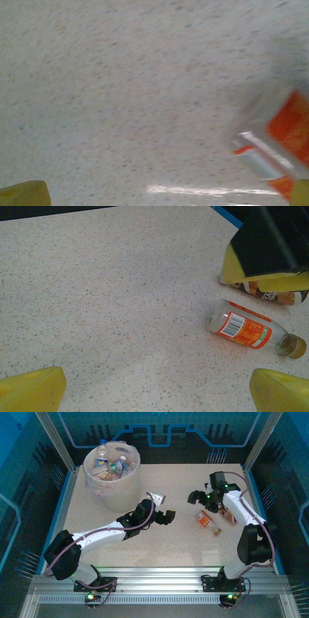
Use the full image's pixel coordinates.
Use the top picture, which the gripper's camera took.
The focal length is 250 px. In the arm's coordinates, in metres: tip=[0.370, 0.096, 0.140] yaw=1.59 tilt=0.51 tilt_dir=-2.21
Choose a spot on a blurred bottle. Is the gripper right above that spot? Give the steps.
Blurred bottle: pixel (308, 149)
Where the gripper would land: (230, 119)
Gap right in the picture ≈ 0.053 m
Gap up in the picture ≈ 0.000 m
Picture right, in the arm's axes = (cos(yaw), sin(yaw)) = (cos(1.59), sin(1.59)) = (-0.019, 1.000)
Picture up, in the arm's axes = (-sin(yaw), cos(yaw)) = (-1.000, -0.019)
Move = gap right × picture right + gap up × picture up = 0.053 × (-0.019, 1.000) + 0.000 × (-1.000, -0.019) = (-0.001, 0.053) m
Target = tip + move = (0.370, 0.096) + (-0.001, 0.053) = (0.369, 0.149) m
Length of the move = √((-0.001)² + 0.053²) = 0.053 m
Lined up (within 0.02 m)? 0.053 ≥ 0.02, so no
